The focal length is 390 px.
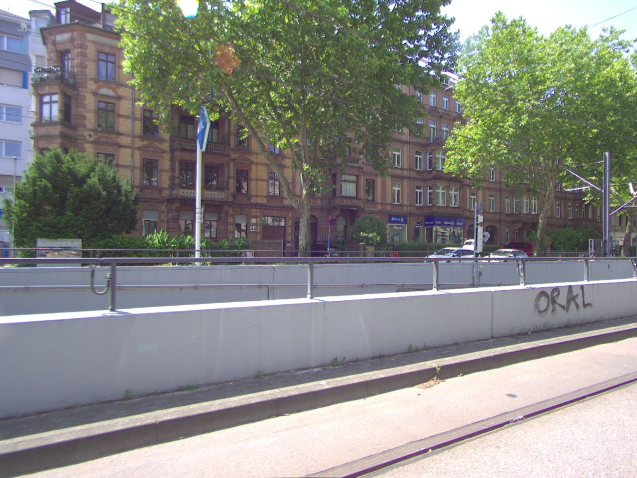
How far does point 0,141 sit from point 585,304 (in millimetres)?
40602

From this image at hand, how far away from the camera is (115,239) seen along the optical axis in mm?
22621

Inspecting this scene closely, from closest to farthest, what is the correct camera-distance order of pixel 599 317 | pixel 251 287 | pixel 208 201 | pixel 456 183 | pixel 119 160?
pixel 599 317 < pixel 251 287 < pixel 119 160 < pixel 208 201 < pixel 456 183

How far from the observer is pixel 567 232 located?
47.9 meters

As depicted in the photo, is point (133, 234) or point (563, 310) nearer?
point (563, 310)

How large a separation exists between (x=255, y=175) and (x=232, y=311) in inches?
903

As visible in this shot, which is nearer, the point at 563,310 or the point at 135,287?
the point at 563,310

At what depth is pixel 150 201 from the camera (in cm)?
2910

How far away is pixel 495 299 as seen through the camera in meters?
5.90

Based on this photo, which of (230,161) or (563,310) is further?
(230,161)

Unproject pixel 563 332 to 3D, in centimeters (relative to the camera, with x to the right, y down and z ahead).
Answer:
(389, 142, 625)

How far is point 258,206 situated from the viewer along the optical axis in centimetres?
3360

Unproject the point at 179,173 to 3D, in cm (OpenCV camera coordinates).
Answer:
(-1092, -497, 3078)

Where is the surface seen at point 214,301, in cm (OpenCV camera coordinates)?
(-312, 179, 1170)

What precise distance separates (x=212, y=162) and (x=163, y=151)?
12.0ft

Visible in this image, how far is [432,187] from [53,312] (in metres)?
38.6

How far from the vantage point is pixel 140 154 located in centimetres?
2890

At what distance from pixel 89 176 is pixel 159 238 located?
500 centimetres

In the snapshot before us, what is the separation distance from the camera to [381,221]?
3426 cm

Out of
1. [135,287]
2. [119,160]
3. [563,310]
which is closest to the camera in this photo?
[563,310]

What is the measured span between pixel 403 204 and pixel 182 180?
22.9 meters

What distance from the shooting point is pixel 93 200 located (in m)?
27.1

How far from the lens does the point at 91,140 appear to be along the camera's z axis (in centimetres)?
2707
